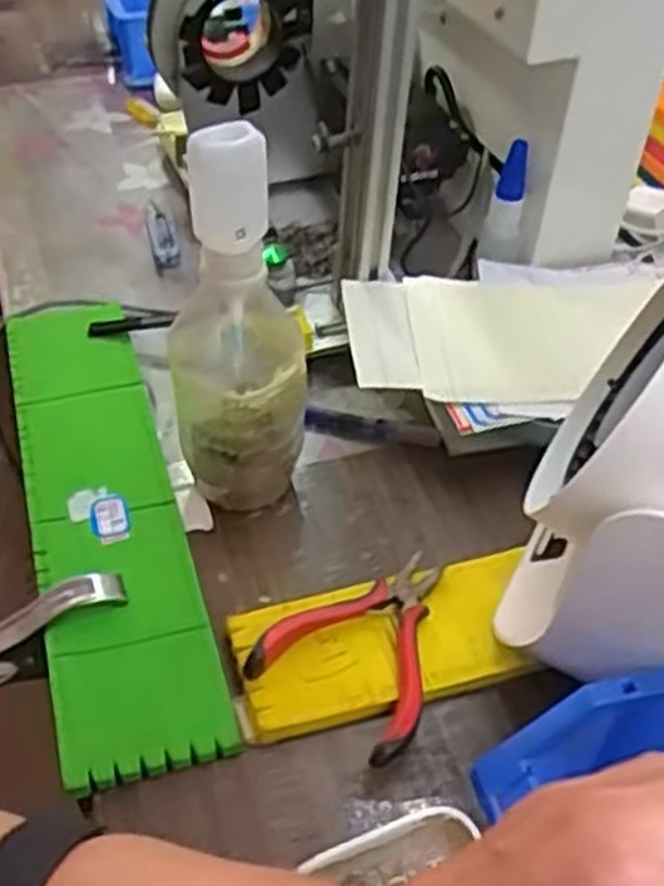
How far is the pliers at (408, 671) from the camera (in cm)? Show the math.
Opposite edges: (244, 681), (442, 567)
Real size across the line of sight: about 11.3 cm
Size in pixels = sqrt((442 - 244)^2 + (681 - 567)^2) = 228 px
Focal length: about 940 px
Depth = focal length * real size / size in pixels = 940 * 11.3 / 228 = 46.6 cm
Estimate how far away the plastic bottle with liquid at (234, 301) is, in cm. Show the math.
Opposite edges: (207, 128), (259, 511)
Real size across the line of sight: about 20.6 cm
Size in pixels = sqrt((259 - 207)^2 + (511 - 128)^2) = 387 px
Depth = focal length * real size / size in pixels = 940 * 20.6 / 387 = 50.0 cm
